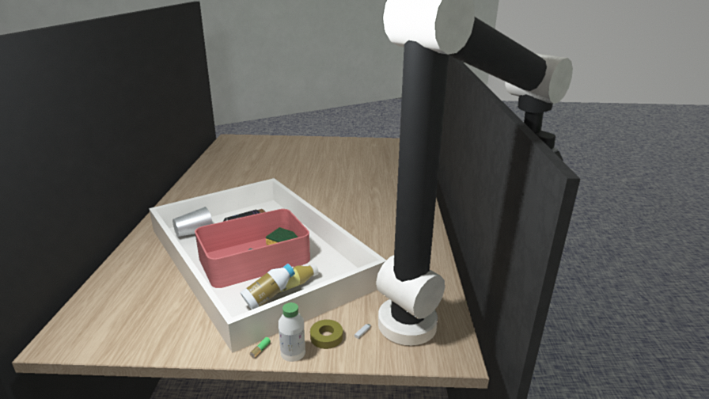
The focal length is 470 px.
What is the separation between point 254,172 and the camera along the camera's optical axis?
5.915ft

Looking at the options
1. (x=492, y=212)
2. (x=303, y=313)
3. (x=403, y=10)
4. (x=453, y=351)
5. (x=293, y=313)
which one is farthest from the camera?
(x=492, y=212)

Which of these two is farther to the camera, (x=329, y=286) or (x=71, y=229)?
(x=71, y=229)

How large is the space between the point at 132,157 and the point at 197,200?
244 mm

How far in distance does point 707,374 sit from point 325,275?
1548 millimetres

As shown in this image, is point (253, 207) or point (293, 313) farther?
point (253, 207)

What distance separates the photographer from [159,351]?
959mm

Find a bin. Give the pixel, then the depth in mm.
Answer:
(246, 239), 1327 mm

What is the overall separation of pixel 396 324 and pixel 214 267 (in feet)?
1.48

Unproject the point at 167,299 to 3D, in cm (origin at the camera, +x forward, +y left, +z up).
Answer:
(110.8, 44.1, -23.6)

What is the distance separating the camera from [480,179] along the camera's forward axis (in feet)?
4.08

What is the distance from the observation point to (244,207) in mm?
1533

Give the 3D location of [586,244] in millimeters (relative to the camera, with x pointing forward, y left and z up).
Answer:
(2559, -1264, -243)

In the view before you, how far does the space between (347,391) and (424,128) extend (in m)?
1.17

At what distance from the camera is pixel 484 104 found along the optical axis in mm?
1222

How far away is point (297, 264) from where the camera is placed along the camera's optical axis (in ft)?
4.04

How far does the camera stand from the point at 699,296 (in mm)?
2156

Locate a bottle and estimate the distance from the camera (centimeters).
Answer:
(267, 286), 104.0 centimeters

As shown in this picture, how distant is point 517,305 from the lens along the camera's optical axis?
3.040 feet
